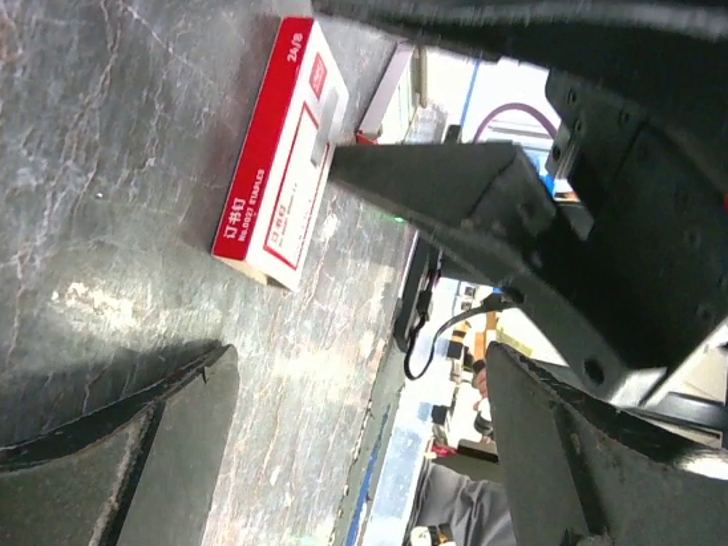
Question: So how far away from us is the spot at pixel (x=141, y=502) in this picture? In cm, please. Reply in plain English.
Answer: Roughly 8.7cm.

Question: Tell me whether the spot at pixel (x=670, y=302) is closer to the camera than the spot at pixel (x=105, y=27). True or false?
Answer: false

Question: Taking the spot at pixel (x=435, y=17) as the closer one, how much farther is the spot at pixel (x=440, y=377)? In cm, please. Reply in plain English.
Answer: About 68.8cm further away.

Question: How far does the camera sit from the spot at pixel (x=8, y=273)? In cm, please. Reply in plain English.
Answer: Roughly 7.9cm from the viewpoint.

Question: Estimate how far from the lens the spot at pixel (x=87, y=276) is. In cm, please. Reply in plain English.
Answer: That's 9.4cm.

